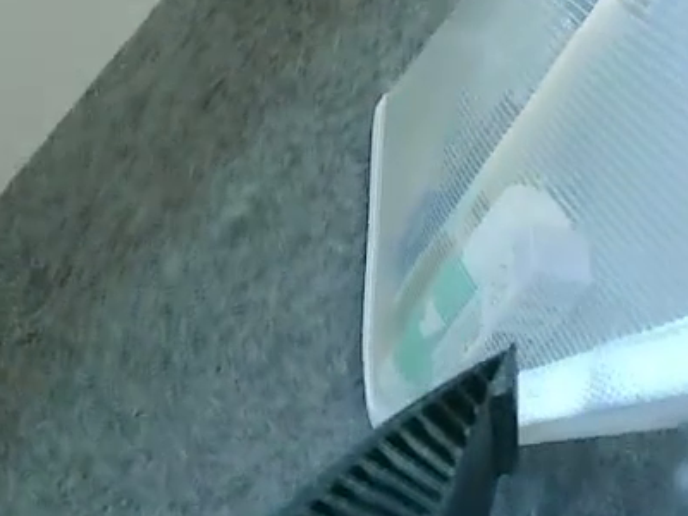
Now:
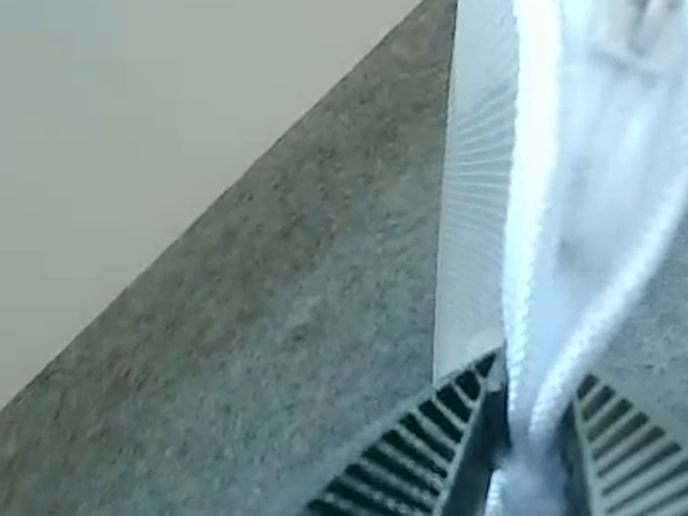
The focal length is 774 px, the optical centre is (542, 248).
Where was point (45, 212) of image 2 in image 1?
out of view
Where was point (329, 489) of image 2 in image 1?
on the gripper
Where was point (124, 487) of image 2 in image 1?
[66, 396]
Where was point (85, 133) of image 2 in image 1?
out of view
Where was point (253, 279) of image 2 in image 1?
[175, 159]
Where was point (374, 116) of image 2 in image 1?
out of view
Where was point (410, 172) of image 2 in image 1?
[345, 29]
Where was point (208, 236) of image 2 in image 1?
[113, 104]
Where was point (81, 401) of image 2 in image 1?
out of view
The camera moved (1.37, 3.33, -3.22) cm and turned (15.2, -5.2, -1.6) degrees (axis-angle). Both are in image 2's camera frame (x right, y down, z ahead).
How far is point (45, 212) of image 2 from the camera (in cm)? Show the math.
Same point in image 1: out of view, so can't triangulate
Estimated depth ≈ 37.1 cm
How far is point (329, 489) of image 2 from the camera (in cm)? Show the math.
Same point in image 1: it moves with the camera, so can't triangulate
Estimated depth ≈ 9.7 cm
